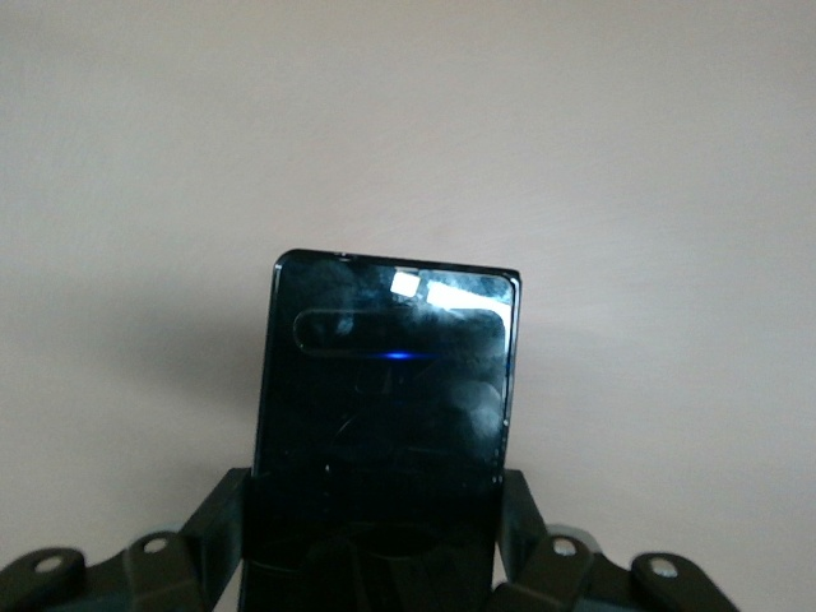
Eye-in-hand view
Would a 10 cm slot accommodate the phone widthwise? Answer: Yes.
i need the depth for the phone Answer: 13.7 cm.
